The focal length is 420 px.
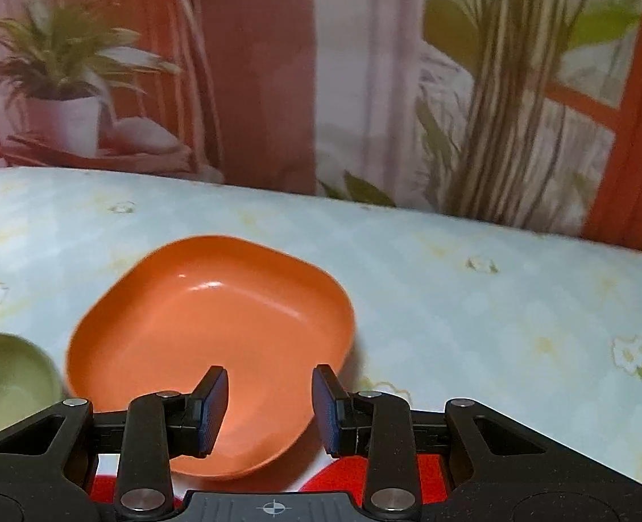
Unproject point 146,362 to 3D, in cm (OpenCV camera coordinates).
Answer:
(-10.1, 6.0, 22.8)

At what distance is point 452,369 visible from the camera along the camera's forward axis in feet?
0.788

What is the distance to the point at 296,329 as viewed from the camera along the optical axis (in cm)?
24.4

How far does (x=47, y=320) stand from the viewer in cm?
25.3

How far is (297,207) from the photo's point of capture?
1.180 ft

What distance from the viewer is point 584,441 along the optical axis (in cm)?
19.9

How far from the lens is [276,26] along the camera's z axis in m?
0.336

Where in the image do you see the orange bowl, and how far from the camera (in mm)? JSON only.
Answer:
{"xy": [220, 332], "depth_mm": 247}

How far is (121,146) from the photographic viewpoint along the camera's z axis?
460 millimetres

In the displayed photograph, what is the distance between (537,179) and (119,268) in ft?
1.217

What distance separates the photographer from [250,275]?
0.869 feet

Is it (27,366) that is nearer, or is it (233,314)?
(27,366)

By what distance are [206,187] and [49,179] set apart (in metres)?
0.198

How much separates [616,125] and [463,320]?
237 millimetres

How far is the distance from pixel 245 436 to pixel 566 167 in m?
0.348

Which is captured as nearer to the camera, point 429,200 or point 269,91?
point 269,91

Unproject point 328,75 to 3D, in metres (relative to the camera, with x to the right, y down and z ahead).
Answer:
(0.011, -0.168, 0.360)

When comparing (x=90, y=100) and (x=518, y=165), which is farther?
(x=90, y=100)
